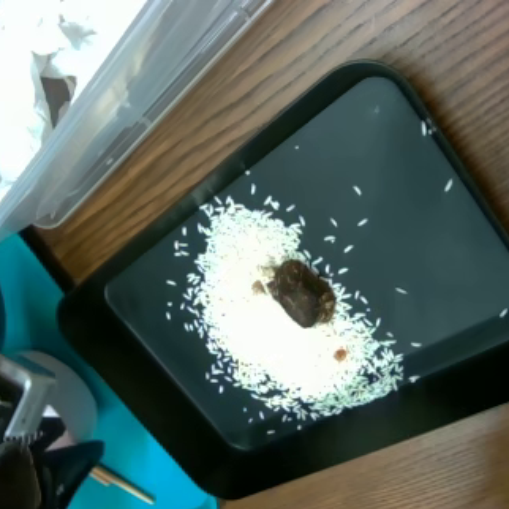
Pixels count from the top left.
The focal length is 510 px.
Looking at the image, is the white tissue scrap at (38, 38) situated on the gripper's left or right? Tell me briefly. Looks like left.
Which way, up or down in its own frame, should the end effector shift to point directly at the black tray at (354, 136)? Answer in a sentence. It's up in the gripper's frame.
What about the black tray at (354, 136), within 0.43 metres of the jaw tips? Yes.
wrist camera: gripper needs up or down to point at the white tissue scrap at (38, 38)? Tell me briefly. Up, toward the white tissue scrap at (38, 38).
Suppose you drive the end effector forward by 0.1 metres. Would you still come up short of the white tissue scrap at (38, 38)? Yes.
